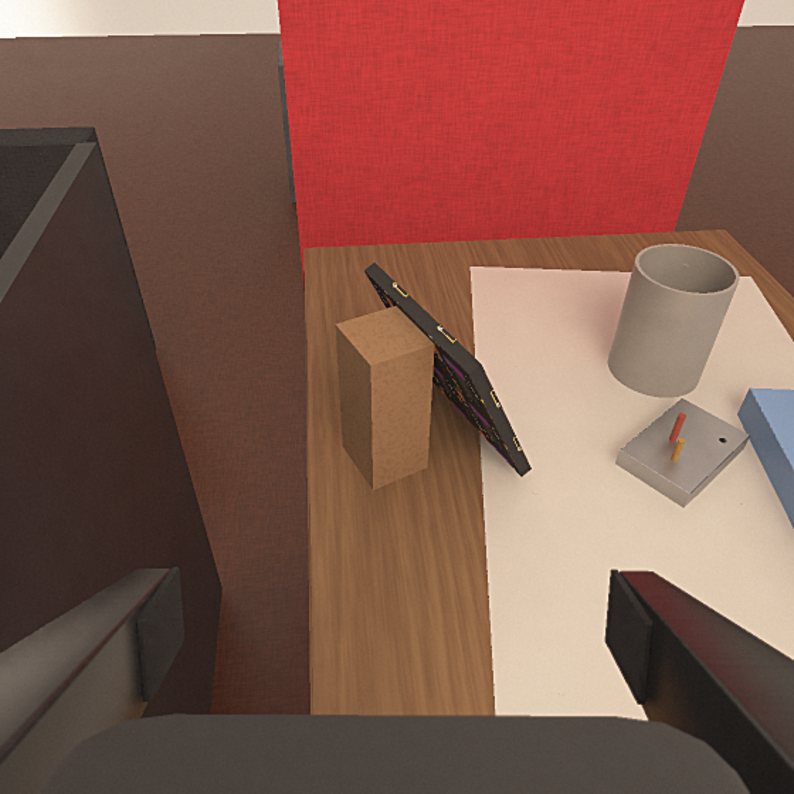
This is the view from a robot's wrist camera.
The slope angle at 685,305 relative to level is 90°.
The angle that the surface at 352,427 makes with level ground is 90°.
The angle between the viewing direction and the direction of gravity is 49°.
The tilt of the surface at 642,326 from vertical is 0°.
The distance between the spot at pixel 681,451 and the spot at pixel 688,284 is 171 mm.
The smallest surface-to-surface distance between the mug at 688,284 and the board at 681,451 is 19 mm.
